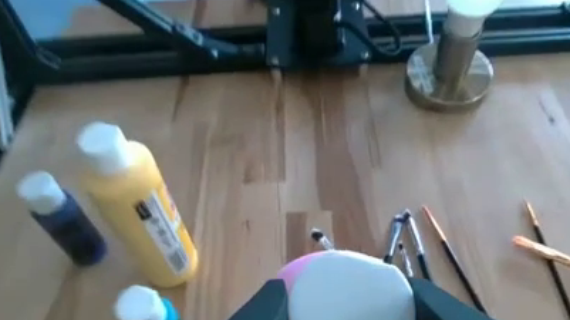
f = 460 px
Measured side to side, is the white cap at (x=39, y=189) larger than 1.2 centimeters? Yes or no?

Yes.

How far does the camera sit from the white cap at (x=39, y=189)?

350 millimeters.

